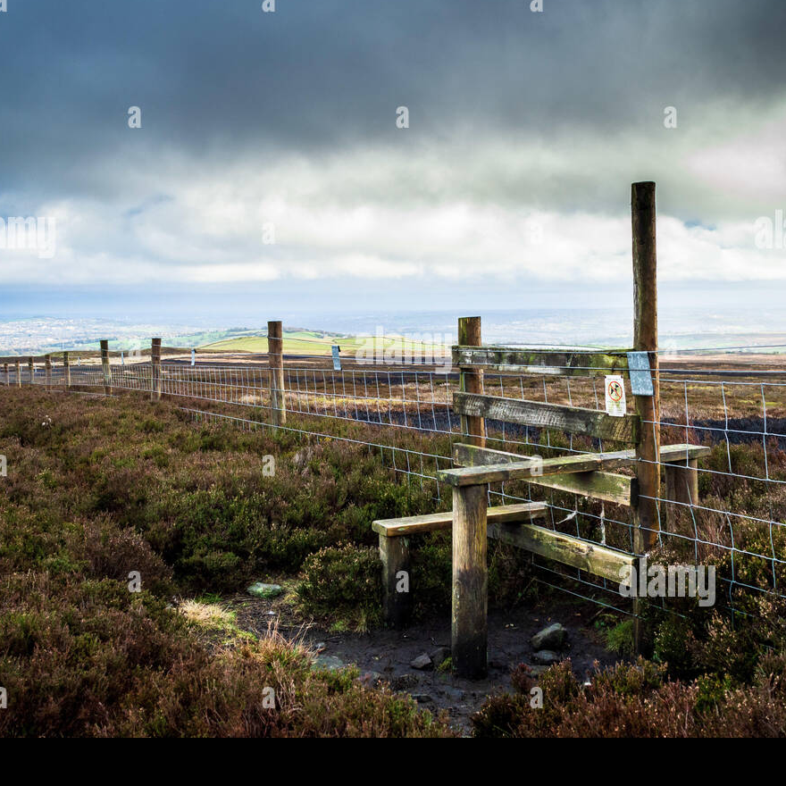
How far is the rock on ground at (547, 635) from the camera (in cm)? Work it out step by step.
Endpoints: (530, 640), (567, 640)
True size ≈ 30.5 cm
Size in the image = 567 - 530 = 37 px
Focal length ≈ 650 px
Depth = focal length · true size / size in the image = 650 · 30.5 / 37 = 535.8 cm
